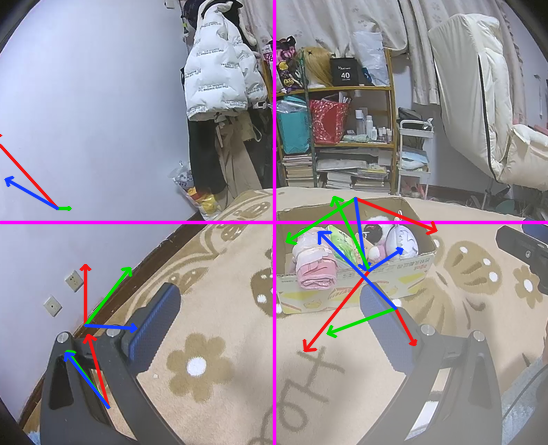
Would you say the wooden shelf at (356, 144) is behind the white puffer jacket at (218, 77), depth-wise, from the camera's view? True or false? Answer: true
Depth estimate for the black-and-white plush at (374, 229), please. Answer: 33.5 cm
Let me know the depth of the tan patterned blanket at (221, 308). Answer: 34.9 cm
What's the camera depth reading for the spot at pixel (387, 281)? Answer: 26.8 cm
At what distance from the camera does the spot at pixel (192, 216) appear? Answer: 139.1 cm
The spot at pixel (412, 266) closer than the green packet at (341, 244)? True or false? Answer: true
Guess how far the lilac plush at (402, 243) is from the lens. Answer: 24.9 cm
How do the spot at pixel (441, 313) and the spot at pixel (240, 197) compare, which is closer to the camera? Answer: the spot at pixel (441, 313)
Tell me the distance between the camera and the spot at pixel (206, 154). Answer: 109.1 cm
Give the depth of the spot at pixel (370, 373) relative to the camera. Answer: 21.5 cm
